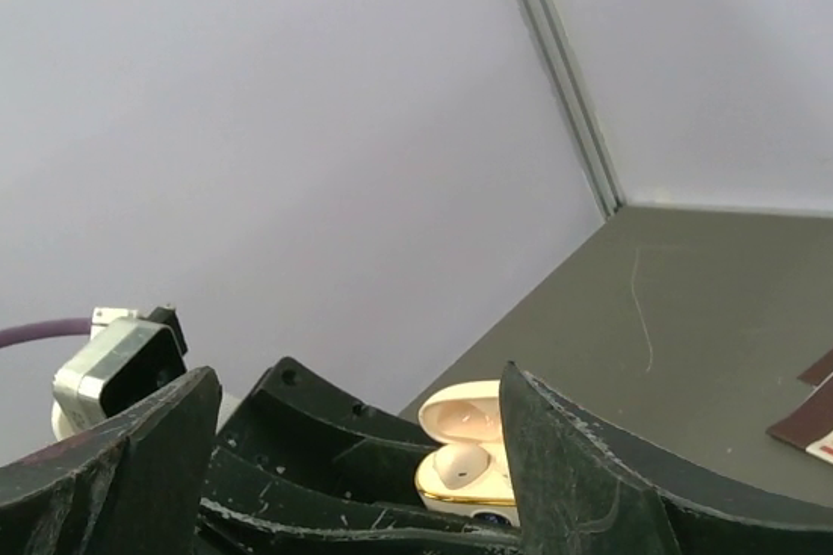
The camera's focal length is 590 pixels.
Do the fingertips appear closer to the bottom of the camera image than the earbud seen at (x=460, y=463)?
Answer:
No.
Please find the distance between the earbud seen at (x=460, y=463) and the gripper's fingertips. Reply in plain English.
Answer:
The separation between the fingertips and the earbud seen at (x=460, y=463) measures 0.063 m.
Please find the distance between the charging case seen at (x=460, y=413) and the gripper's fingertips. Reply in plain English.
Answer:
The separation between the fingertips and the charging case seen at (x=460, y=413) measures 0.064 m.
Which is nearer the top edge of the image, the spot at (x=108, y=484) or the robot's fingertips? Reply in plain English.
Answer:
The robot's fingertips are nearer the top of the image than the spot at (x=108, y=484).
